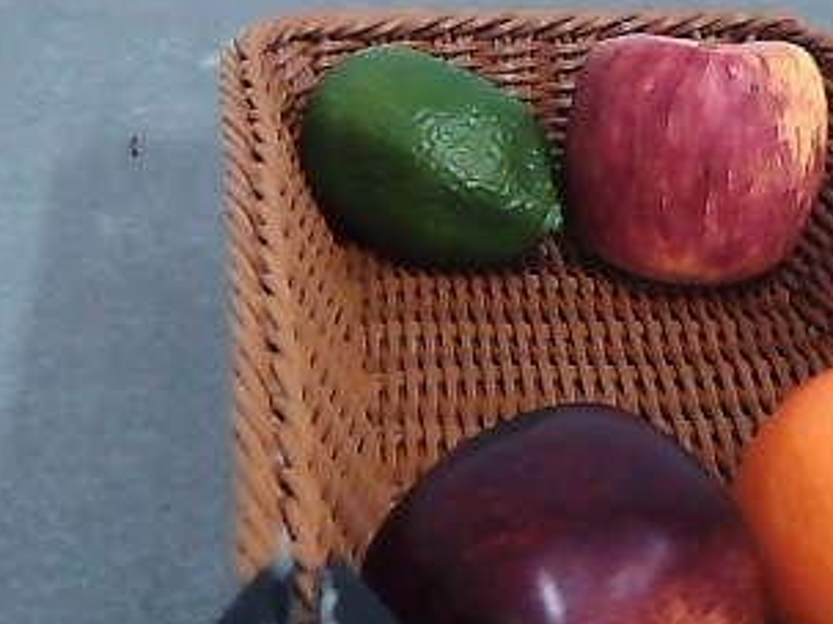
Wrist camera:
[request] Sweeping a ruler's edge bottom-to-top across the picture, which object does it meet first, the dark red apple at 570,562 or the green fruit at 424,158?
[reply] the dark red apple
[request] Reading the image line by line, starting at the top like a page of text, which of the dark red apple or the green fruit at 424,158 comes earlier?
[reply] the green fruit
[request] If the camera swivels sideways, in which direction, left or right, is the dark red apple lost before it is ever centred?
[reply] left
[request] Of the statements the green fruit at 424,158 is nearer or the dark red apple is nearer, regarding closeness to the lens, which one holds?
[reply] the dark red apple is nearer
